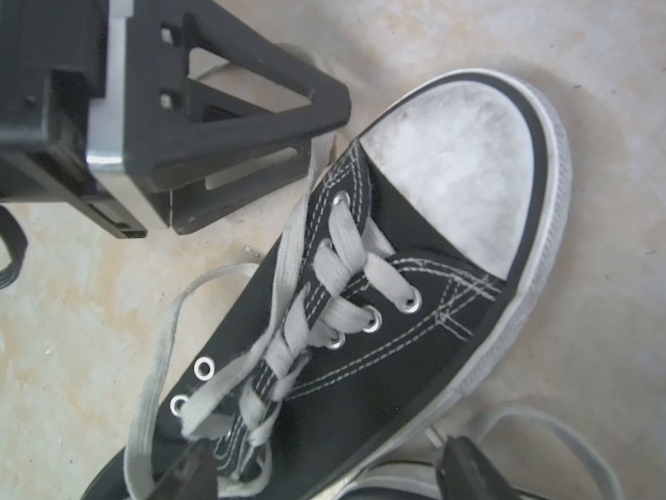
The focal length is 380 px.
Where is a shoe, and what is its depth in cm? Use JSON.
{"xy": [380, 311], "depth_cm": 12.9}
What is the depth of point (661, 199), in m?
0.13
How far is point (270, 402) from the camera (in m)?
0.13
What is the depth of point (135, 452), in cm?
13.9
